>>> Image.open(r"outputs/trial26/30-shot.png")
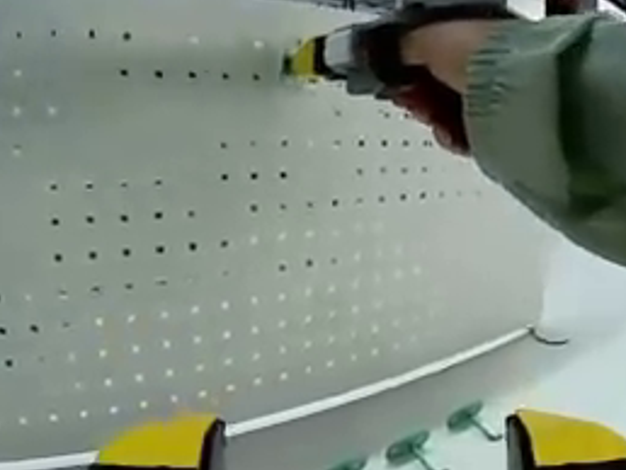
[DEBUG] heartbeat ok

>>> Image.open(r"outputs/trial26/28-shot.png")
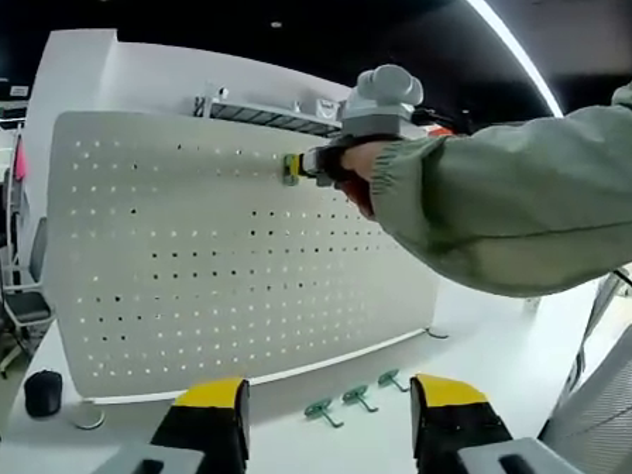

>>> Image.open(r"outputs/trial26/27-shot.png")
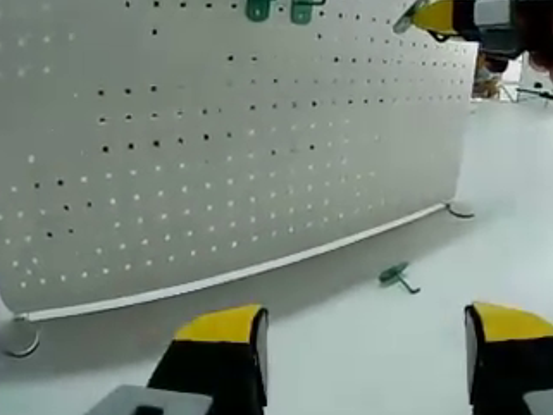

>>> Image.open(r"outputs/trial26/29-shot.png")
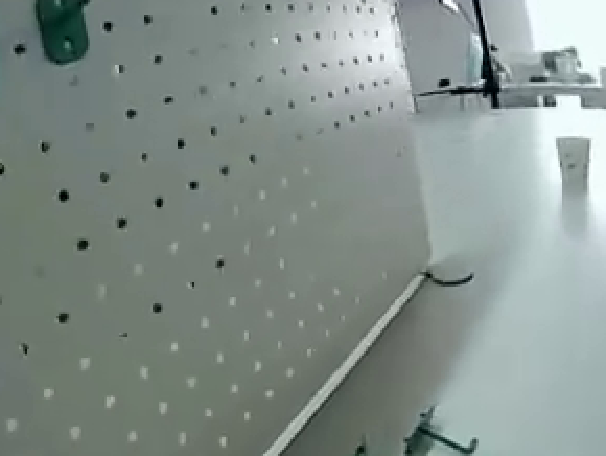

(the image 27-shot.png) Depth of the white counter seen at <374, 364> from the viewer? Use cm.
About 32.0 centimeters.
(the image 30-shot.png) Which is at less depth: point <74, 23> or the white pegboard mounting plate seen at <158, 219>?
That would be point <74, 23>.
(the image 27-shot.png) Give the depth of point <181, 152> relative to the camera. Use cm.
35.2 centimeters or so.
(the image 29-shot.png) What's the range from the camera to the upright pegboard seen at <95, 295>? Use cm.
Roughly 20.2 centimeters from the viewpoint.
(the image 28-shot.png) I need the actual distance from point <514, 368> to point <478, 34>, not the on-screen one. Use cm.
~307.7 centimeters
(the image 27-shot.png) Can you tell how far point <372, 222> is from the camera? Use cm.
Roughly 53.0 centimeters.
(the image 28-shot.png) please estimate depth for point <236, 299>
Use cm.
About 38.2 centimeters.
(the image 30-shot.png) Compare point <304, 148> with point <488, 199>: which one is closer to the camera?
Point <304, 148> is the nearer one.
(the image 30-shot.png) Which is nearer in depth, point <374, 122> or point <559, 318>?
Looks like point <374, 122>.
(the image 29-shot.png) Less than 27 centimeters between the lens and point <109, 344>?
yes
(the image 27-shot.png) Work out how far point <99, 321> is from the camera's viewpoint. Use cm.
It's roughly 36.2 centimeters from the lens.
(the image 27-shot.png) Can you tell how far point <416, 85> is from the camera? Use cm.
About 45.9 centimeters.
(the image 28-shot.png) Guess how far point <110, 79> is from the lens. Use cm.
Looks like 194.6 centimeters.
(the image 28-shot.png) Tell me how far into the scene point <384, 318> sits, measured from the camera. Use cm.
I'd estimate 55.1 centimeters.
